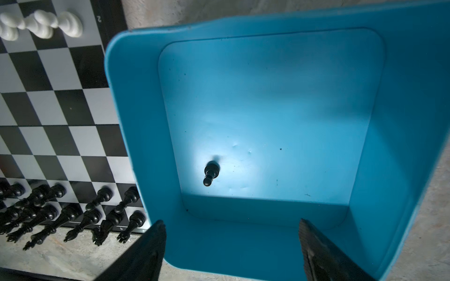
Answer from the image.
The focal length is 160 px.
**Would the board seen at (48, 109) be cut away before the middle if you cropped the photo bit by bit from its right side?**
no

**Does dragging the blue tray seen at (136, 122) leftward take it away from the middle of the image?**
yes

